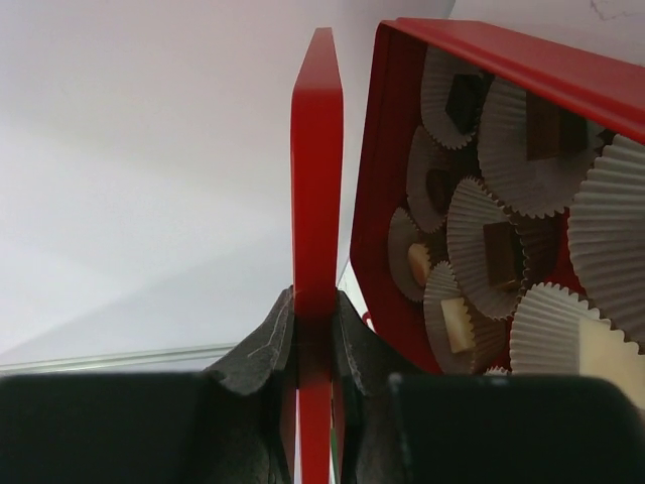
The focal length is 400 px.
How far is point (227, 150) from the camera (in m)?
0.427
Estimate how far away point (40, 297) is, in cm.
69.1
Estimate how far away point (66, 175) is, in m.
0.430
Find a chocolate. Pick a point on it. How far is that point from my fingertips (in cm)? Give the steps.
Where the fingertips would meet: pixel (315, 298), depth ≈ 14.9 cm
Chocolate: pixel (556, 131), depth ≈ 16.9 cm
Ahead = object depth - fingertip depth = 16.9 - 14.9 = 2.0 cm
Right of the fingertips ≈ 10.4 cm
Down from the fingertips ≈ -6.9 cm
Distance = √(ahead² + right² + down²) = √(2.0² + 10.4² + (-6.9)²) = 12.6 cm
